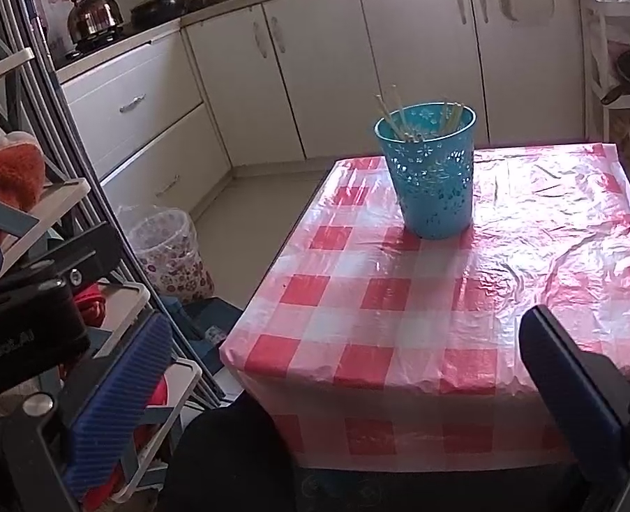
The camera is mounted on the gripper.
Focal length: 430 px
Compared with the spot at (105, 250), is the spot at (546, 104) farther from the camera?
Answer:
Yes
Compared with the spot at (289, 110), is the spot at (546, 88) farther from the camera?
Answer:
No
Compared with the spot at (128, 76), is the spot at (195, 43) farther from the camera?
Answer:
Yes
